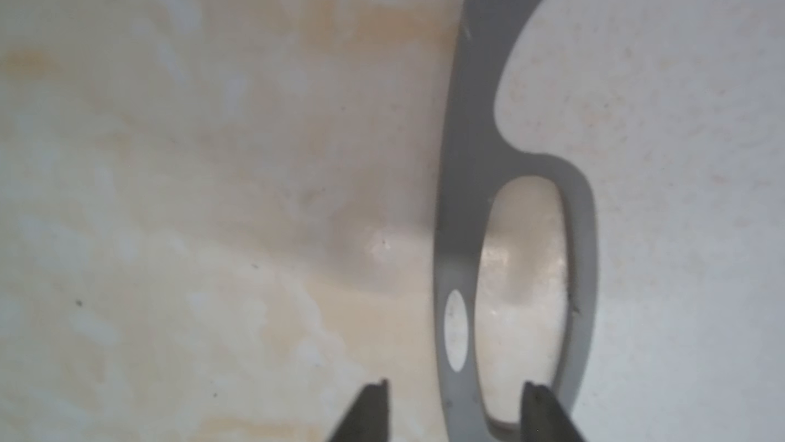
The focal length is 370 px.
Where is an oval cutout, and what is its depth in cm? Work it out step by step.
Position in the image: (521, 289)
Edges: (475, 297), (566, 302)
Span in pixels = sqrt((566 - 475)^2 + (302 - 297)^2) = 91 px
True span ≈ 2.5 cm
Distance from the camera = focal length * true span / span in pixels = 370 * 2.5 / 91 = 10.2 cm
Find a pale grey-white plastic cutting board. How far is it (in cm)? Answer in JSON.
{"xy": [735, 63], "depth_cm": 7.7}
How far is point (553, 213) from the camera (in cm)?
9.3
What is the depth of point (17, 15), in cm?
8.5
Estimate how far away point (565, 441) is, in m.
0.069
